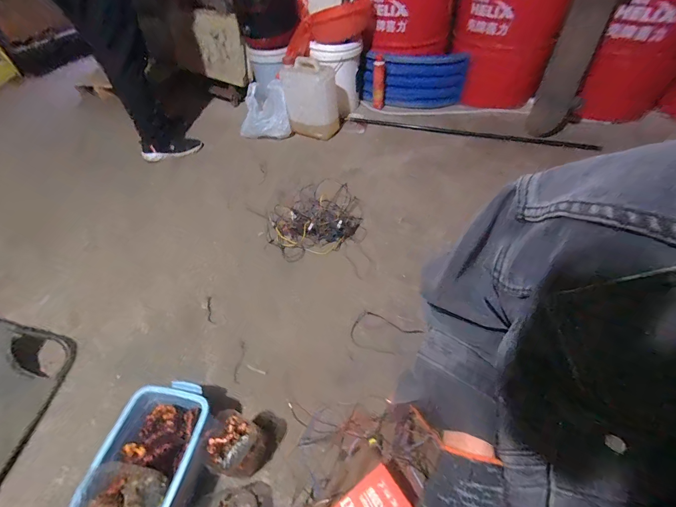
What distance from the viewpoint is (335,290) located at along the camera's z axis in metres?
1.009

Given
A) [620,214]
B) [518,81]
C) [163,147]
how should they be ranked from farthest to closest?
[518,81] > [163,147] > [620,214]

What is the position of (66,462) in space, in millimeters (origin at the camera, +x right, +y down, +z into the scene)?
(-687, 528, 761)

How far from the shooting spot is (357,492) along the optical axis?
35.5 cm

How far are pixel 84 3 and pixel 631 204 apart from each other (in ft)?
5.456

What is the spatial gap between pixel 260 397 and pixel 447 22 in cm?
201.7

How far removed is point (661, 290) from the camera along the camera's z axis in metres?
0.154

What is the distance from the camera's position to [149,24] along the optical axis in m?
1.710

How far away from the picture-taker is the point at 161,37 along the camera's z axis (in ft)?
5.776

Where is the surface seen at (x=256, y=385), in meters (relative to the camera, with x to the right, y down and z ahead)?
(-0.234, 0.378, 0.858)

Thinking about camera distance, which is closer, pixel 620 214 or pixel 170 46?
pixel 620 214

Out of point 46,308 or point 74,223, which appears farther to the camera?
point 74,223

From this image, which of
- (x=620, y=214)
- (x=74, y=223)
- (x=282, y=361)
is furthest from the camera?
(x=74, y=223)

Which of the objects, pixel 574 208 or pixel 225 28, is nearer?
pixel 574 208

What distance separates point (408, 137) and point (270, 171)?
0.750 m

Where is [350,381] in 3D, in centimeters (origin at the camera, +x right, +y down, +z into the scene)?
(3.5, 35.5, 83.8)

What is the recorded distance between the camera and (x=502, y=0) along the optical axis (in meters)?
1.374

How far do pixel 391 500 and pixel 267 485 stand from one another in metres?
0.490

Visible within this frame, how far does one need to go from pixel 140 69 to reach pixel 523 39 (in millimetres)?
1800

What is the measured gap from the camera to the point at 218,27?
160.5cm

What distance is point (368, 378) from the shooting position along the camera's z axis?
0.826 metres

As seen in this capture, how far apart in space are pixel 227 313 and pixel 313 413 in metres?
0.424

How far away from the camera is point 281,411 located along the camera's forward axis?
32.09 inches
